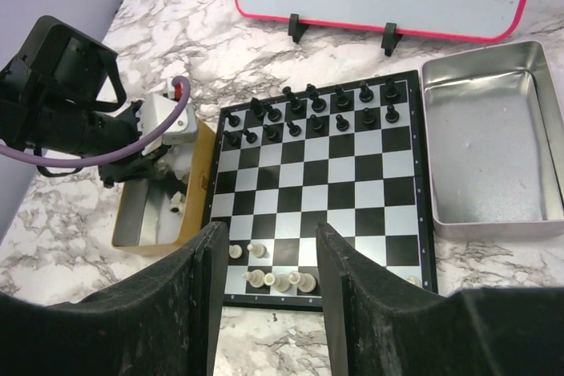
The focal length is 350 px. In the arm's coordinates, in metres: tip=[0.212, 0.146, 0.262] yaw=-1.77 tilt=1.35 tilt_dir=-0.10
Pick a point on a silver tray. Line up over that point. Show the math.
Silver tray: pixel (494, 151)
Where the gripper would land: (373, 303)
Offset right in the picture ~ 0.143 m
Offset up in the picture ~ 0.142 m
Picture right, in the arm's axes = (cos(yaw), sin(yaw)) = (cos(-1.77), sin(-1.77)) = (-0.198, -0.980)
Picture up, in the arm's axes = (-sin(yaw), cos(yaw)) = (0.980, -0.198)
Move = offset right * picture right + offset up * picture up = 0.143 * (-0.198, -0.980) + 0.142 * (0.980, -0.198) = (0.111, -0.168) m
Target = tip + move = (0.212, 0.146) + (0.111, -0.168) = (0.323, -0.022) m
Distance to move = sqrt(0.111**2 + (-0.168)**2) = 0.201 m
Lined up to begin with (within 0.02 m)? 0.201 >= 0.02, so no
